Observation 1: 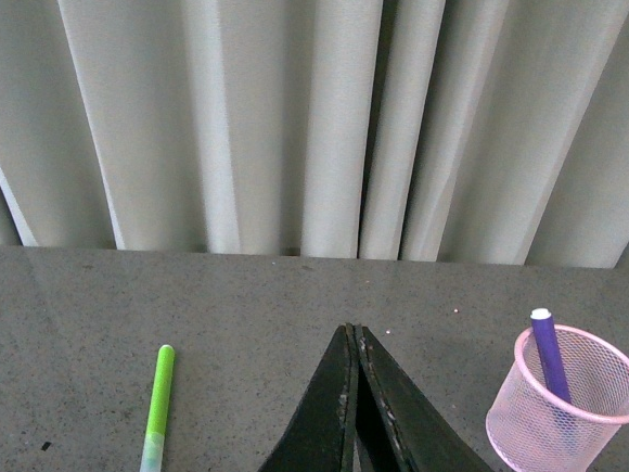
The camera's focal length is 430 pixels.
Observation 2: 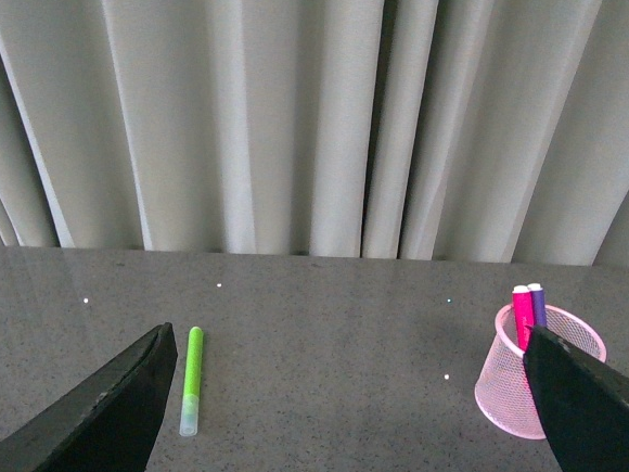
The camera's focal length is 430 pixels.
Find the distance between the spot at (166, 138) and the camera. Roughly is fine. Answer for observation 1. Around 53 cm.
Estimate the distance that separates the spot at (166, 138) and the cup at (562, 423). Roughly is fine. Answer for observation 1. Straight line: 49 cm.
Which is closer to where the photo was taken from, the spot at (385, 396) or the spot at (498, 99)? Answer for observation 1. Should be the spot at (385, 396).
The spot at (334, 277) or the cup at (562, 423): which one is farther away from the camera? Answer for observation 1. The more distant is the spot at (334, 277).
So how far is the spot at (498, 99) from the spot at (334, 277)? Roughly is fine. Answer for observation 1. Estimated: 29 cm.
